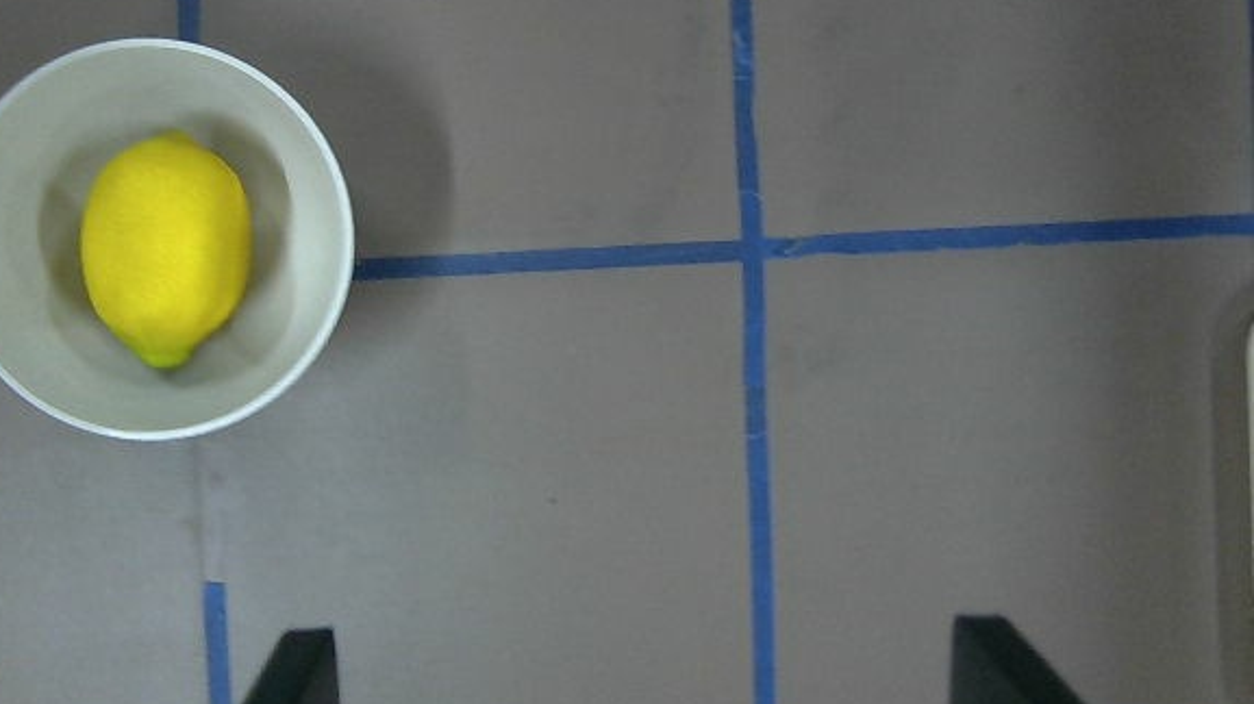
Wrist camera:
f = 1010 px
To grasp the lemon, the gripper must open about 0.076 meters.
The lemon lies at roughly 0.386 meters from the camera.
The real-world distance between the bowl near (33, 155) and the lemon near (164, 224) is approximately 0.064 meters.
Seen from the camera, the bowl lies at a depth of 0.397 meters.
